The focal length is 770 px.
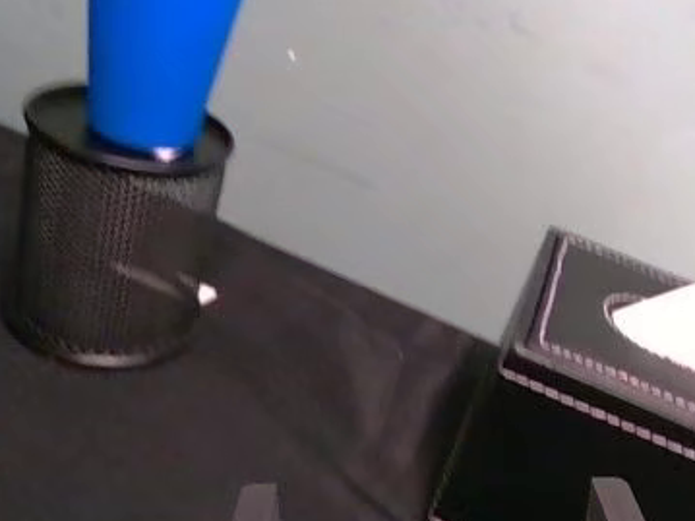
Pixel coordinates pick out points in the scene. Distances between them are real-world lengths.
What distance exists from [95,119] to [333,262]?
478 millimetres

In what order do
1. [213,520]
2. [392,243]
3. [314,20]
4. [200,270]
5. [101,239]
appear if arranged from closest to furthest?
[213,520] → [101,239] → [200,270] → [314,20] → [392,243]

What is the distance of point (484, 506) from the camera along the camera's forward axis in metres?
0.278

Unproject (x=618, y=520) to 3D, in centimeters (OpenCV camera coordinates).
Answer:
(5.4, 5.1, 14.9)

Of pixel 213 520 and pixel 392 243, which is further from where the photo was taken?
pixel 392 243

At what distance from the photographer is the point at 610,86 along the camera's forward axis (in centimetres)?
60.7

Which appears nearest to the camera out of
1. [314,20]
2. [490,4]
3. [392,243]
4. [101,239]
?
[101,239]

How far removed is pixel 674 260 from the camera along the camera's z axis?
0.639 meters

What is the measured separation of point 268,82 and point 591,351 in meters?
0.528

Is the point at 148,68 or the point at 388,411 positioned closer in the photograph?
the point at 148,68

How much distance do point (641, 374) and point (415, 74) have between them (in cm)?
45.8

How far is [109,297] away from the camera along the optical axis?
12.31 inches

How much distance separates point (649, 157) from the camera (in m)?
0.615

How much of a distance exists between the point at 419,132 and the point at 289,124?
130 millimetres

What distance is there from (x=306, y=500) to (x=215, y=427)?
0.050 meters

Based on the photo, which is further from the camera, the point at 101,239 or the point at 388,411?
the point at 388,411

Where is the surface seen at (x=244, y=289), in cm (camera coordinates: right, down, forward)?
(-5.5, 1.6, 41.1)

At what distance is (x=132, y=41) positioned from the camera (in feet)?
0.914

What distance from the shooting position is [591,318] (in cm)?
28.7

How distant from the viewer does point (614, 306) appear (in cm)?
30.2

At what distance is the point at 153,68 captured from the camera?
283 millimetres

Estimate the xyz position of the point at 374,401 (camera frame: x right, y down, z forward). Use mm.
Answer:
(13, 66, 358)

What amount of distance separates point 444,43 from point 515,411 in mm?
457
